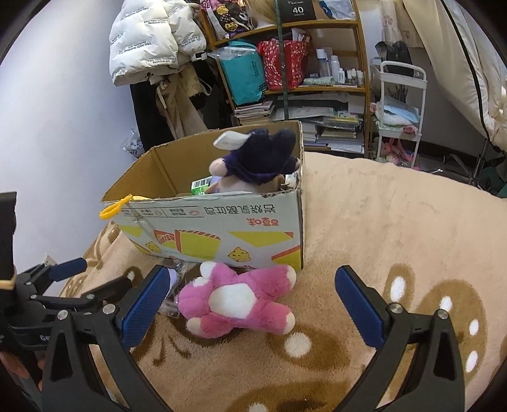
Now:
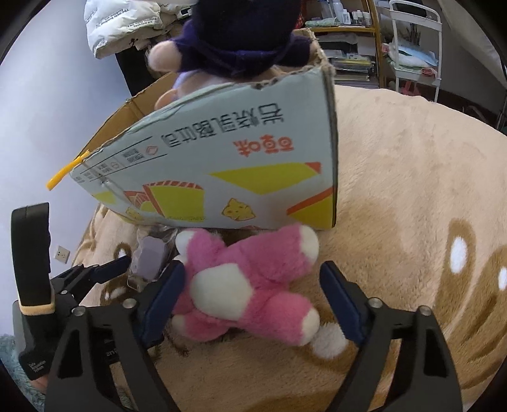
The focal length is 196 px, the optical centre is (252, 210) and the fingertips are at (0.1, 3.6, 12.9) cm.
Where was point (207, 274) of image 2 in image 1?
[226, 288]
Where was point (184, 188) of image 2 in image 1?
[207, 237]
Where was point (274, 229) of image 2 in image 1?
[264, 267]
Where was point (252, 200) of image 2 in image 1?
[250, 249]
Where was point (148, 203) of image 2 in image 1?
[172, 241]
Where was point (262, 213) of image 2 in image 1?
[255, 257]
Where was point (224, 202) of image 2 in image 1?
[232, 249]
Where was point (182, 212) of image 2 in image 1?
[198, 252]
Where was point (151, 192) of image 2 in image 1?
[179, 235]
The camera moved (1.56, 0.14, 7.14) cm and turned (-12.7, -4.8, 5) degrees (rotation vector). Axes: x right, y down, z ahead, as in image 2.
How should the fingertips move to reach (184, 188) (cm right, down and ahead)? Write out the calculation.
Match in image 1: (207, 237)
Lens distortion: small
Corrected for the turn = (207, 237) rotated by (12.7, 4.8, -5) degrees = (225, 196)
Disparity in x = 225 - 184 = 41 px
Pixels from centre = 225 - 252 = -27 px
Depth = (focal length · move right - pixels from centre · move ahead) / disparity = (196 · 1.56 - (-27) · 7.14) / 41 = (305.76 - (-192.78)) / 41 = 498.54 / 41 = 12.2 cm
Right of the camera ≈ -4.4 cm
Down from the camera ≈ -1.4 cm
From the fingertips = (right, down, depth) - fingertips = (-4.4, -1.4, 12.2) - (0.1, 3.6, 12.9) = (-4.5, -5.0, -0.7) cm
Between the fingers? no
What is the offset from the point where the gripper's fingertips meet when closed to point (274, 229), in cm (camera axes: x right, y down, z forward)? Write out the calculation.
Match in image 1: (264, 267)
Lens distortion: small
Corrected for the turn = (264, 267) rotated by (12.7, 4.8, -5) degrees = (283, 220)
Disparity in x = 283 - 274 = 9 px, too small to triangulate
Depth by eye ≈ 14.9 cm
Right of the camera = (x - centre x) · depth / focal length = (274 - 252) · 14.9 / 196 = 1.7 cm
Down from the camera = (y - centre y) · depth / focal length = (229 - 210) · 14.9 / 196 = 1.4 cm
From the fingertips = (right, down, depth) - fingertips = (1.7, 1.4, 14.9) - (0.1, 3.6, 12.9) = (1.6, -2.2, 2.0) cm
Between the fingers? no
